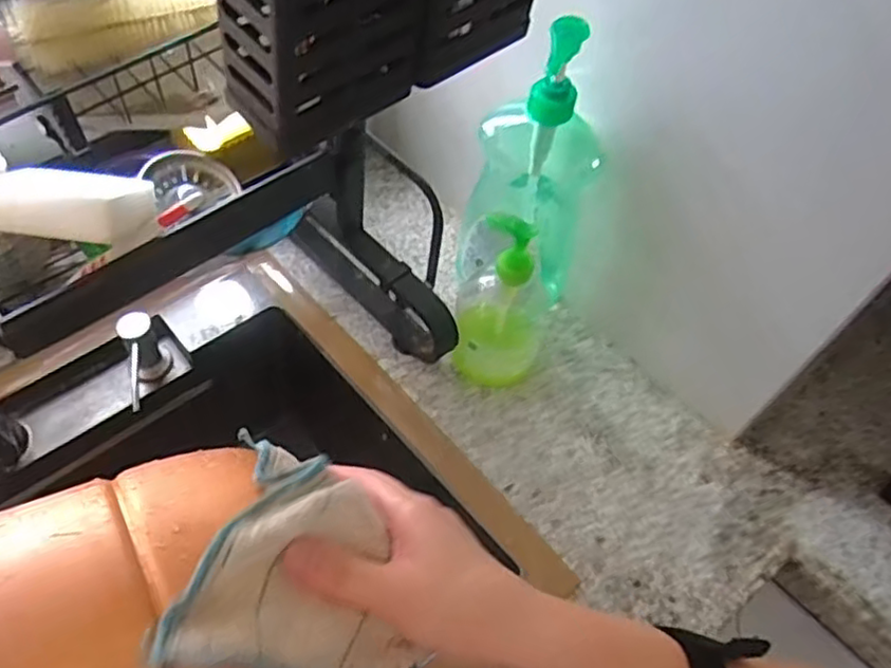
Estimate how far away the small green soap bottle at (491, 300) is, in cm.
60.3
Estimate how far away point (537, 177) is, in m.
0.565
